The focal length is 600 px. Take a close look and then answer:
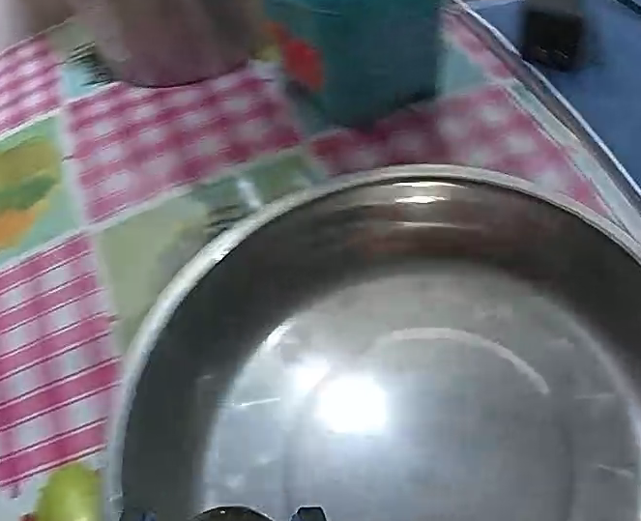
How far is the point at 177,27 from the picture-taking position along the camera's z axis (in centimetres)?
32.9

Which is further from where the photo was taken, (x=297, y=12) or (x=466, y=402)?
(x=297, y=12)

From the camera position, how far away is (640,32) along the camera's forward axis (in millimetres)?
357

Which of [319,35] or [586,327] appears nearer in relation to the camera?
[586,327]

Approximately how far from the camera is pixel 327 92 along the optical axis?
0.304m

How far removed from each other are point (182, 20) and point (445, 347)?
0.775ft

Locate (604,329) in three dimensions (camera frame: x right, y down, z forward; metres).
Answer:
(0.120, 0.023, 0.228)

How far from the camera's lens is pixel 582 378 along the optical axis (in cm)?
22.3

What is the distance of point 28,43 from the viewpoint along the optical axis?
42.7cm

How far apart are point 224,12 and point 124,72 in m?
0.078

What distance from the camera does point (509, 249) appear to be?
248 millimetres

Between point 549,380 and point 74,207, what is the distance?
252 millimetres

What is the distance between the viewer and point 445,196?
249mm

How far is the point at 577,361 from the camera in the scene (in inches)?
8.94

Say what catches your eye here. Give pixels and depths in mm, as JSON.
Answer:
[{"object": "black adapter", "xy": [553, 19], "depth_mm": 308}, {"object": "steel bowl", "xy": [432, 425], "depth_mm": 220}]

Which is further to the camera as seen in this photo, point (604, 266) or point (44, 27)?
point (44, 27)

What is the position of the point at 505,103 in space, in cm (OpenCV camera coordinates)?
(10.6, -9.1, 31.9)

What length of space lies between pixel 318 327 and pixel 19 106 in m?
0.280
